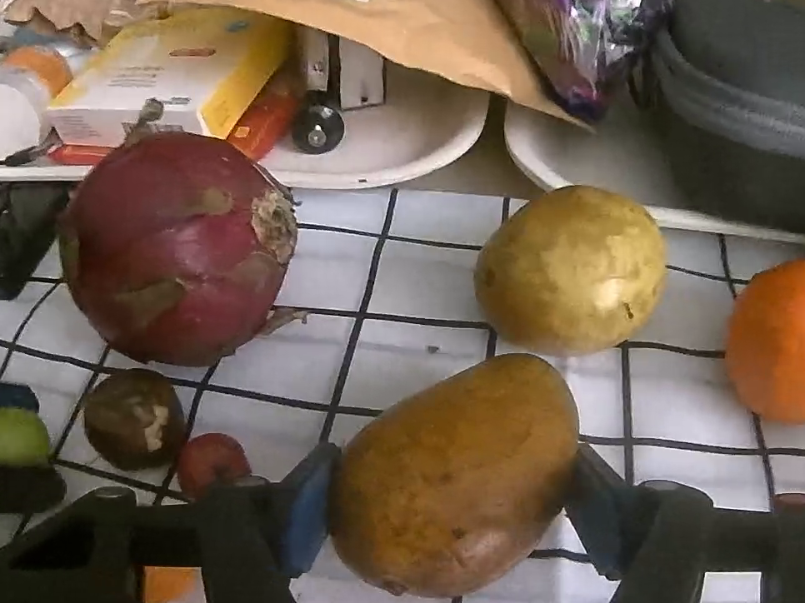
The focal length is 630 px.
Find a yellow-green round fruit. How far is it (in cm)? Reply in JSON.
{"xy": [570, 277], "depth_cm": 17.5}
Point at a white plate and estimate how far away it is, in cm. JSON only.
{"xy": [431, 119], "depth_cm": 28.9}
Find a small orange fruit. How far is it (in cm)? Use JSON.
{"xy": [802, 326], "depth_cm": 16.2}
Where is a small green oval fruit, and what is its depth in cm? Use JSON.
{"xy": [10, 435], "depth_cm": 14.8}
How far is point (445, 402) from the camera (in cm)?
13.0
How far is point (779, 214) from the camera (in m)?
0.210
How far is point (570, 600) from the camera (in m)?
0.151
